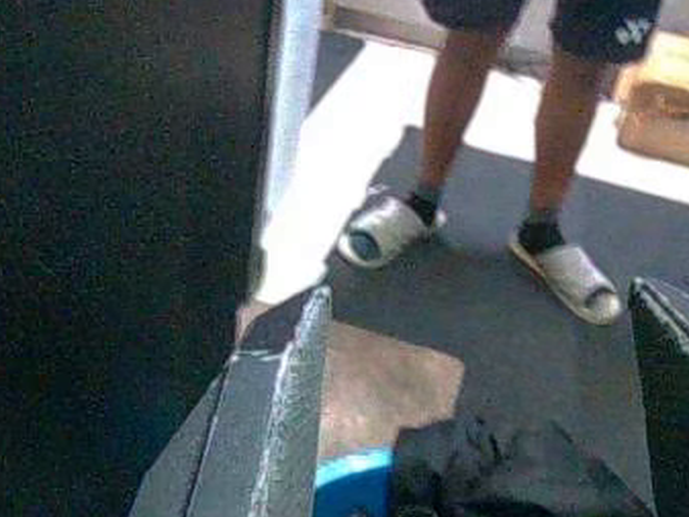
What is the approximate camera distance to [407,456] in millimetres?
518

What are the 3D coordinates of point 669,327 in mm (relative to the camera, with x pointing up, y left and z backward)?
(-8, -35, -90)

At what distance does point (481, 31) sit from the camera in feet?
4.386

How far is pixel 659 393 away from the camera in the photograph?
0.313ft

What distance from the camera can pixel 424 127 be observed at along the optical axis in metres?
1.512

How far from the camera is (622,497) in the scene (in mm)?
483

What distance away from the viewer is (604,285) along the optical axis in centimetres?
151.2

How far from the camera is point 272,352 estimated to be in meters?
0.093

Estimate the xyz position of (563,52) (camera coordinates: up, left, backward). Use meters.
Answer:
(0.347, -0.368, -1.377)

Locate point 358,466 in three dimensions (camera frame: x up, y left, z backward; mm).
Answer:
(-126, -9, -511)

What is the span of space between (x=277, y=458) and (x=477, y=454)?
46.1 cm

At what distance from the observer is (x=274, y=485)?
7.8cm

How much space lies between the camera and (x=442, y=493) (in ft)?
1.678
